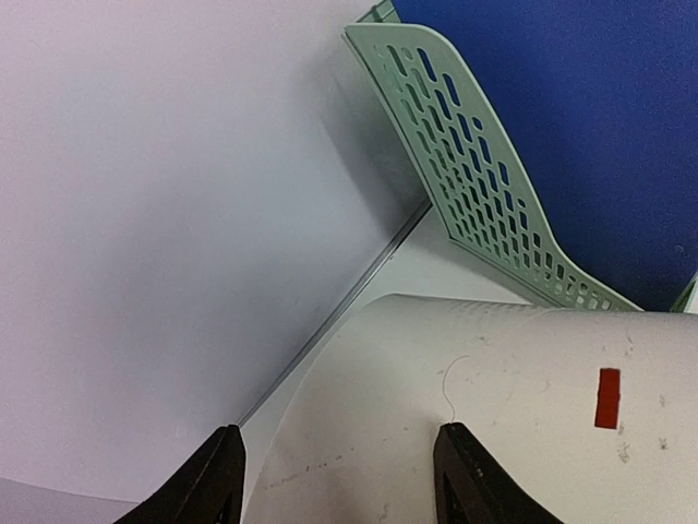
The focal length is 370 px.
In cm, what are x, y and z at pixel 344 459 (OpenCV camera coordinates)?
(0.2, 6.8, 11.3)

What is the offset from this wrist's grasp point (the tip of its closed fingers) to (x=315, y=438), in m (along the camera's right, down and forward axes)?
(-0.008, 0.014, 0.032)

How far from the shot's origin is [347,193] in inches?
15.84

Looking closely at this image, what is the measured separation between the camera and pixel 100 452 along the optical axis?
0.33 meters

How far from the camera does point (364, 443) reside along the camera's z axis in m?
0.11

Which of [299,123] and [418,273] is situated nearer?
[299,123]

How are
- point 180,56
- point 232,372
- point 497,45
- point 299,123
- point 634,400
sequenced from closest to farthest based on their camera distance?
point 634,400
point 497,45
point 180,56
point 299,123
point 232,372

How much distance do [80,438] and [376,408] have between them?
38.3cm

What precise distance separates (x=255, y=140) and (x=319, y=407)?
245 millimetres

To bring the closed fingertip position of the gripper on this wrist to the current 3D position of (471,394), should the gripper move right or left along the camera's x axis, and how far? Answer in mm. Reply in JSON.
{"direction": "right", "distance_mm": 43}

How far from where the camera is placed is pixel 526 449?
0.09 meters

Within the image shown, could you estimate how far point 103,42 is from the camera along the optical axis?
196 mm

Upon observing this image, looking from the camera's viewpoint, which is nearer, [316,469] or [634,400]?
[634,400]

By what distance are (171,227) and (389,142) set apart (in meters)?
0.25

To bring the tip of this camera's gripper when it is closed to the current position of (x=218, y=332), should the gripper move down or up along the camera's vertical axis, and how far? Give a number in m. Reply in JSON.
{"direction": "down", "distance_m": 0.028}

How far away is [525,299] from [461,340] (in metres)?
0.26

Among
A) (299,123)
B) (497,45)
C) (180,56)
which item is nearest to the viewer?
(497,45)

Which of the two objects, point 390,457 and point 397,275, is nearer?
point 390,457

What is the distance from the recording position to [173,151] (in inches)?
10.60

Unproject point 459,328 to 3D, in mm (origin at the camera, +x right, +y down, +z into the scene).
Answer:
(47, 28, 137)

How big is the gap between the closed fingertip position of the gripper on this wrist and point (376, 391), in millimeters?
36

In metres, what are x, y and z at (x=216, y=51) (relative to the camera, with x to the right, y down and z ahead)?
(-0.096, -0.161, 0.253)

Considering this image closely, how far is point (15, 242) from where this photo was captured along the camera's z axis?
211 mm

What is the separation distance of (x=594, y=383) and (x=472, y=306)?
0.07m

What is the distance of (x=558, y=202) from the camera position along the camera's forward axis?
0.26 meters

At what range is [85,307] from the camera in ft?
0.89

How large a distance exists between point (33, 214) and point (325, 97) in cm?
27.6
